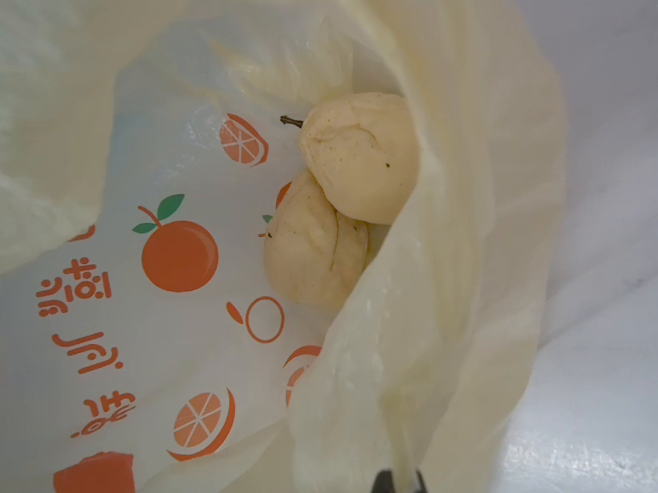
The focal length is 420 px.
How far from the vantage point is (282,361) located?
0.887 feet

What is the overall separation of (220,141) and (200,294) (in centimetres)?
8.5

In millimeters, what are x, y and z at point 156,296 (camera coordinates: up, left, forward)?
(-27, 96, 261)

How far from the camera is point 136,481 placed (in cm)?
23.5

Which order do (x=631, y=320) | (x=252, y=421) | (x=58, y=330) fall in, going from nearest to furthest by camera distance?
(x=631, y=320)
(x=58, y=330)
(x=252, y=421)

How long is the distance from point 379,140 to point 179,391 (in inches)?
6.78

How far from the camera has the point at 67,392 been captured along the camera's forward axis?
23.6 centimetres

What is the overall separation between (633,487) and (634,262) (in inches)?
4.40

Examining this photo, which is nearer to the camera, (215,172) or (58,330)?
(58,330)

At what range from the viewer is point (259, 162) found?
0.27 m

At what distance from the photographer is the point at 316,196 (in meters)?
0.25

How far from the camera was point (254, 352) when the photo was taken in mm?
269

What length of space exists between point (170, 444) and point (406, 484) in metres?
0.20

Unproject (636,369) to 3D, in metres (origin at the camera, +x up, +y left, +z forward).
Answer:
(-0.059, -0.158, 0.193)

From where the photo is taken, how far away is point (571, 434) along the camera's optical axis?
21.5 cm

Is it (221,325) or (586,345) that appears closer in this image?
(586,345)

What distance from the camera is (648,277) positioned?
188 millimetres

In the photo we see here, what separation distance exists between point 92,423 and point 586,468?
26.4 cm

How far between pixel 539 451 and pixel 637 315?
9.3cm

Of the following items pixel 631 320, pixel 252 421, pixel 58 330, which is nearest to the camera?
pixel 631 320

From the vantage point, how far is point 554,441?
0.728 ft

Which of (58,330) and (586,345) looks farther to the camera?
(58,330)

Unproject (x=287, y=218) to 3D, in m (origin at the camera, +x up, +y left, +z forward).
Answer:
(0.015, 0.022, 0.256)
